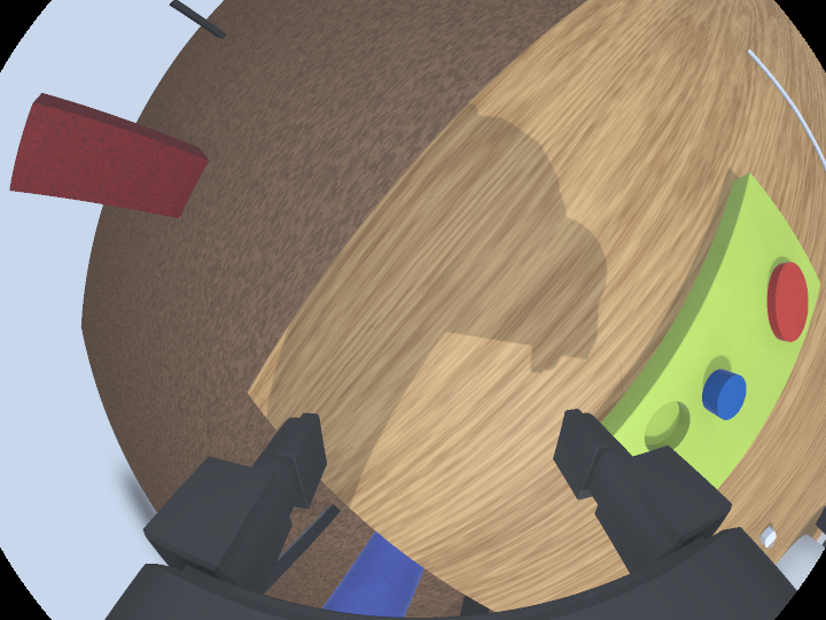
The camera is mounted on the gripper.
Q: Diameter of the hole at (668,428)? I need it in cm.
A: ~3 centimetres.
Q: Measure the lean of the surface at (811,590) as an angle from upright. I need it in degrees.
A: ~1°.
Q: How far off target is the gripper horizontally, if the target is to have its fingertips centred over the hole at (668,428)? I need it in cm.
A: ~12 centimetres.
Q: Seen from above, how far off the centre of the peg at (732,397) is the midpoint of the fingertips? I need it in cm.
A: ~15 centimetres.
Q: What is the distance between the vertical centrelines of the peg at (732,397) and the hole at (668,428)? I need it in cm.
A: ~4 centimetres.
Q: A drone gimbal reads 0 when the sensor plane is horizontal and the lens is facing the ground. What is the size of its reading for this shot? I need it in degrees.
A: ~17°.
